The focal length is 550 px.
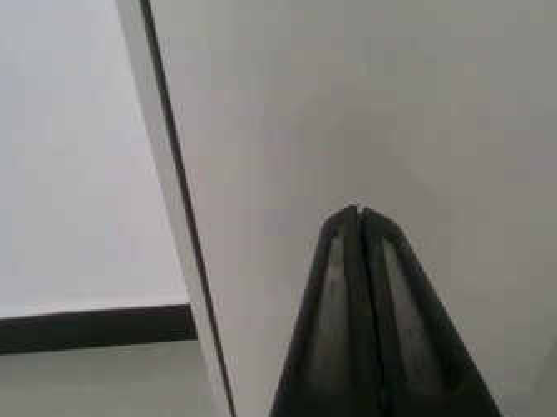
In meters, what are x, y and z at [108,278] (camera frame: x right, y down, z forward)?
(-0.205, 0.086, 0.672)

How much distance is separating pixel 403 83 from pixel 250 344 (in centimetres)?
17.9

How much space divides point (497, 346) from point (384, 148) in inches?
7.62

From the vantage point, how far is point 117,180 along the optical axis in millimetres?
583

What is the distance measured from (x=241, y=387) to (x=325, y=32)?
235 millimetres

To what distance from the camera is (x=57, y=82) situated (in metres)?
0.52

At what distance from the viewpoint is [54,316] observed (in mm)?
700

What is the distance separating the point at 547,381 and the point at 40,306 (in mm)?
599

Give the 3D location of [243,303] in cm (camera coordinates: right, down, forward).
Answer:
(-1.9, 5.3, 29.9)

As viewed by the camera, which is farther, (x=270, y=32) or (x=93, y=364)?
(x=93, y=364)

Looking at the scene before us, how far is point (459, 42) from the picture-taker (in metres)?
0.22

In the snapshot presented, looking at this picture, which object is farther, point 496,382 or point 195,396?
point 195,396

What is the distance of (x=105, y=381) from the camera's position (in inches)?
27.40

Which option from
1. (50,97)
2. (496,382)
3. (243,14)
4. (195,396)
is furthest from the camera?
(195,396)

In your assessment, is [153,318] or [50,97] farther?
[153,318]

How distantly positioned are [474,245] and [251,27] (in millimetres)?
168

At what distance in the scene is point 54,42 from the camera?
494mm

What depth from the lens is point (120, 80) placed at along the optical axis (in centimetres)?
51.5

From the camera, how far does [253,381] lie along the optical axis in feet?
1.14

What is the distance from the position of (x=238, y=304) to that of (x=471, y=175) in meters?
0.14

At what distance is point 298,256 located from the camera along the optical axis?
0.28 m

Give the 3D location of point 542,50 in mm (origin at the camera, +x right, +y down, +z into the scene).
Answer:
(110, -65, 223)

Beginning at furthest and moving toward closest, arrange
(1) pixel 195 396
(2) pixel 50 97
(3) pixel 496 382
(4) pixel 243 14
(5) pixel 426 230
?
(1) pixel 195 396, (2) pixel 50 97, (3) pixel 496 382, (5) pixel 426 230, (4) pixel 243 14
